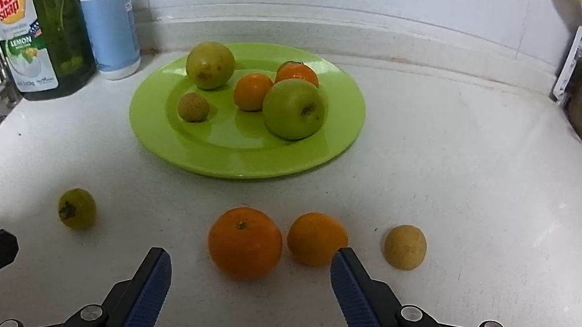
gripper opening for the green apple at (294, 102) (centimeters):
4.8
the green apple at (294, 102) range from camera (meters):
0.225
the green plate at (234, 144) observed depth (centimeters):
25.1
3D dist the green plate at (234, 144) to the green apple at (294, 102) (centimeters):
6.2
